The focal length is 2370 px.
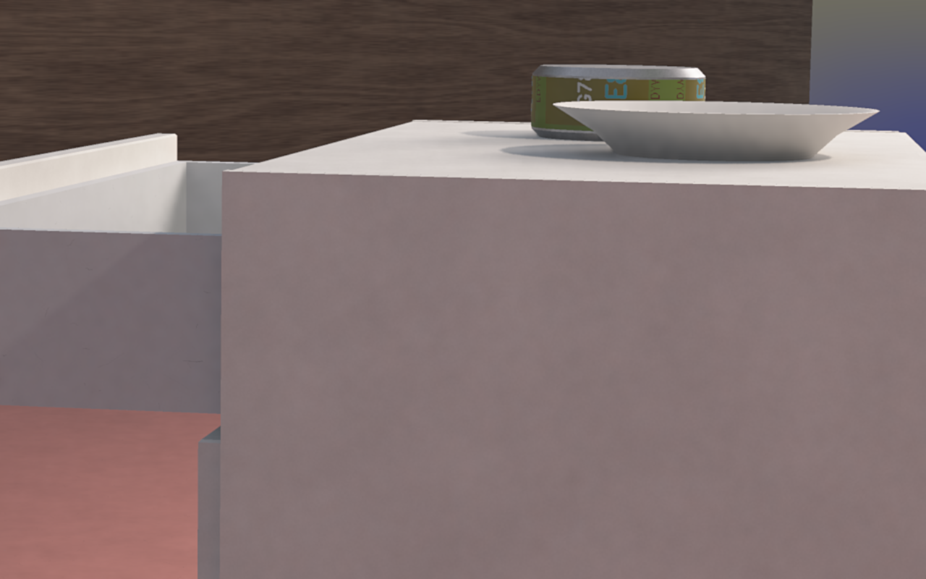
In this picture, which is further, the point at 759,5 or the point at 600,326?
the point at 759,5

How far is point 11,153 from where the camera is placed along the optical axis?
467.1 cm

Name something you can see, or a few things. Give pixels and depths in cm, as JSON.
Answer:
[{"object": "plate", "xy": [715, 128], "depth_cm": 97.6}]

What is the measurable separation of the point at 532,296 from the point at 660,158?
0.164 m

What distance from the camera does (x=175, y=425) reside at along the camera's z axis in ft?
9.971

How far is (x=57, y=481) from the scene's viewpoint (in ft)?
8.740

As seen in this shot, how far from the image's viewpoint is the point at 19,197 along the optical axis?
105.4 centimetres

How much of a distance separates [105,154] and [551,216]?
395 mm

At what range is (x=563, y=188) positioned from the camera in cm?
85.6

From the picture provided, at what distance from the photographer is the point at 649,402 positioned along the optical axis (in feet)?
2.822

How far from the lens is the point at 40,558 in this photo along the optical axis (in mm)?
2292

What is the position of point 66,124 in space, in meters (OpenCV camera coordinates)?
(-0.795, -0.332, 4.763)

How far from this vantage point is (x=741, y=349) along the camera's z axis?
0.853 metres

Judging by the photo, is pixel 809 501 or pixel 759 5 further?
pixel 759 5

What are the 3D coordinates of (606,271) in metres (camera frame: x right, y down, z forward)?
(0.052, -0.006, 0.857)

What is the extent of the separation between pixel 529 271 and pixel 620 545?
0.106 m

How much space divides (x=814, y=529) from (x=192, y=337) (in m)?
0.242

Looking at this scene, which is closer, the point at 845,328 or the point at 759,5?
the point at 845,328
